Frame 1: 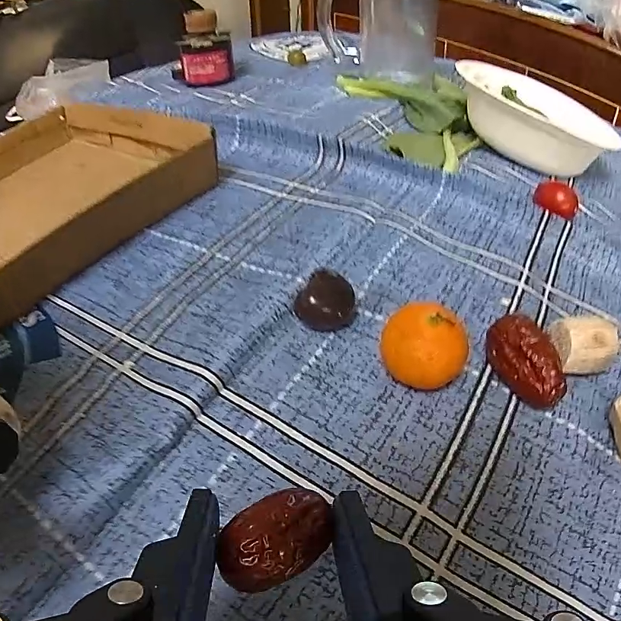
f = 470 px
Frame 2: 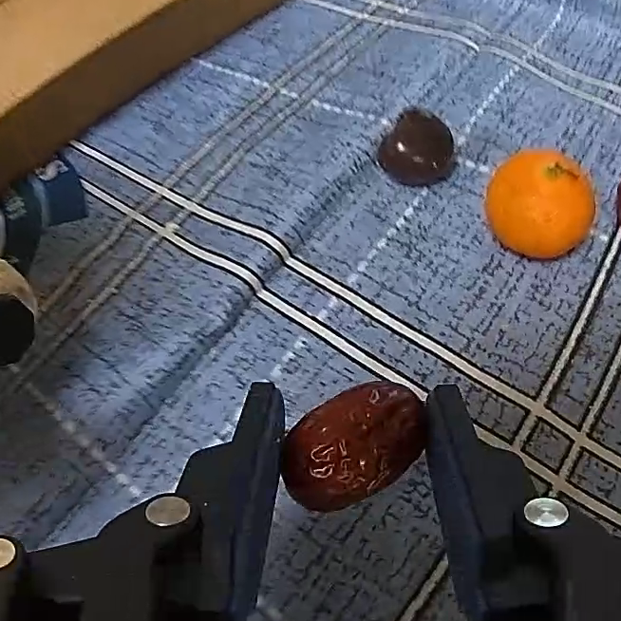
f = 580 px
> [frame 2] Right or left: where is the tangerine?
right
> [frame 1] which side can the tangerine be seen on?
right
